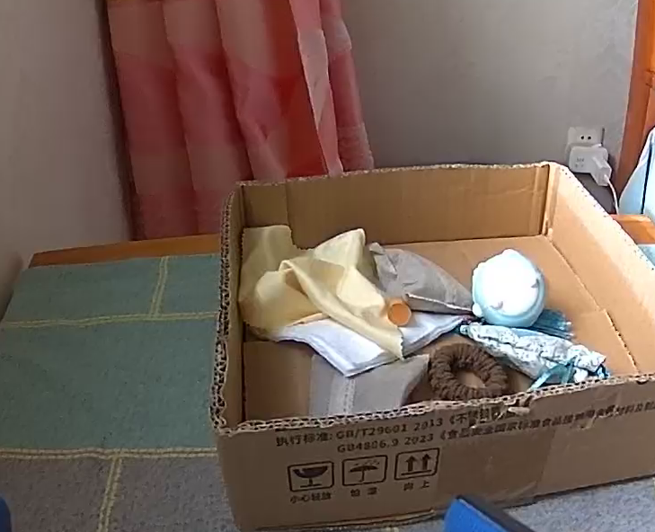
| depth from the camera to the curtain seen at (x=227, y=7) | 80.5 centimetres |
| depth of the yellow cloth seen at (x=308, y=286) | 39.3 centimetres |
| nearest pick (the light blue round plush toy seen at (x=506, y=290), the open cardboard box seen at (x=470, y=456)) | the open cardboard box |
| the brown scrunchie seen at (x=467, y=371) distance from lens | 37.7 centimetres |
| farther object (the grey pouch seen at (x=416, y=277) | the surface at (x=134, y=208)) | the surface at (x=134, y=208) |
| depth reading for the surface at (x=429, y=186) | 49.3 centimetres |
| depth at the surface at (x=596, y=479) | 31.7 centimetres |
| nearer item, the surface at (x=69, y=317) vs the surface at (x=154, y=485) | the surface at (x=154, y=485) |
